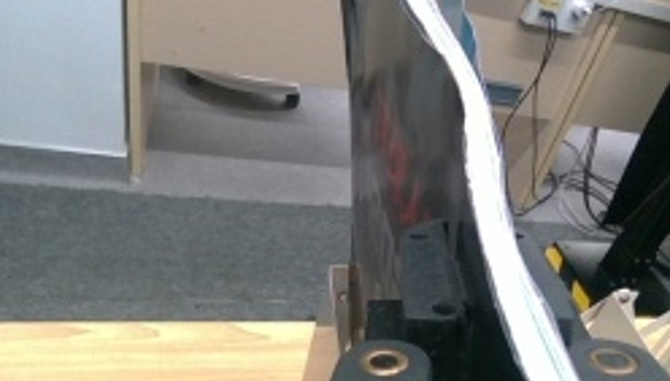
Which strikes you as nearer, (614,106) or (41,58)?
(41,58)

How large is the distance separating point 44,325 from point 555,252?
5.161 feet

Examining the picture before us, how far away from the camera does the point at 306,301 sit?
4.555ft

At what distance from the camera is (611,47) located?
159.1 cm

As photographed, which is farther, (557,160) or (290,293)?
(557,160)

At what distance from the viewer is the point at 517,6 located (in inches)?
58.28

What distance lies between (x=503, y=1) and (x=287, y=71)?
0.570 meters

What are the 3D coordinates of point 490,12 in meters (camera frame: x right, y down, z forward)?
(0.397, -0.450, 1.484)

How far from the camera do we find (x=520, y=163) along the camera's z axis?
183.3 centimetres

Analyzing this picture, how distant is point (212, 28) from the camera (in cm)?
143.3

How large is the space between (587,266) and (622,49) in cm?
62.9

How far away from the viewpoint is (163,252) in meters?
1.438

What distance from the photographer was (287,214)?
1.635 m

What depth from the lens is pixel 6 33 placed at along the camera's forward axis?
4.541 feet

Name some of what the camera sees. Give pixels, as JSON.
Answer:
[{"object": "magazine", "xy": [422, 166]}]

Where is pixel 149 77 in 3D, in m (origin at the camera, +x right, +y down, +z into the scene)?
(-0.502, -0.309, 1.713)

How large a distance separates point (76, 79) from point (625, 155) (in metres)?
1.823

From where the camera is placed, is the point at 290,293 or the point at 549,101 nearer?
the point at 290,293
